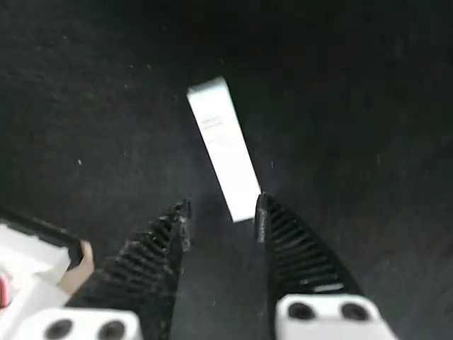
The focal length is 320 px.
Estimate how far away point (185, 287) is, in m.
0.17
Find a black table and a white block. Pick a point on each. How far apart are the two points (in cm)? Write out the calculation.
Black table: at (85, 93), depth ≈ 13.3 cm
White block: at (223, 145), depth ≈ 14.1 cm
Gap across the image ≈ 6.1 cm
Depth gap = 14.1 - 13.3 = 0.8 cm
Total distance = sqrt(gap across the image^2 + depth gap^2) = sqrt(6.1^2 + 0.8^2) = 6.2 cm
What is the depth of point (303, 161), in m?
0.15
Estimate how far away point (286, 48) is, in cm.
13.0
